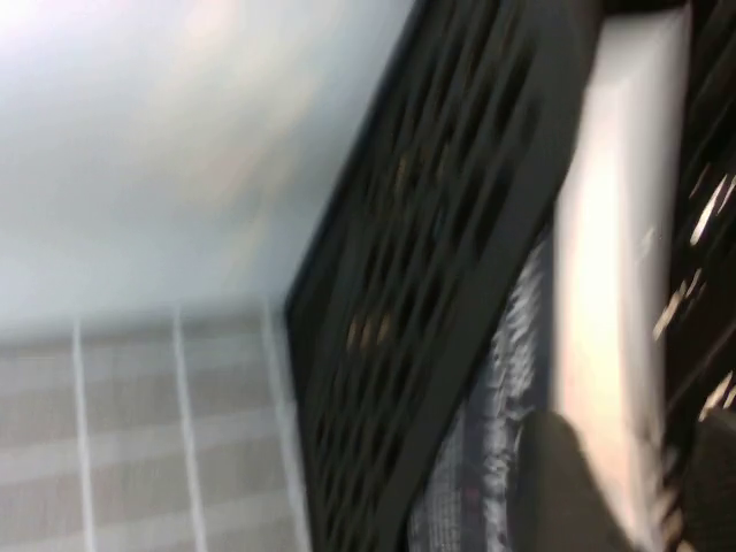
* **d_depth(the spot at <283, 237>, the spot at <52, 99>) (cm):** 13
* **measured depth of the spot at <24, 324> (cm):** 37
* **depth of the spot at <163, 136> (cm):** 27
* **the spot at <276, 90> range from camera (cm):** 26
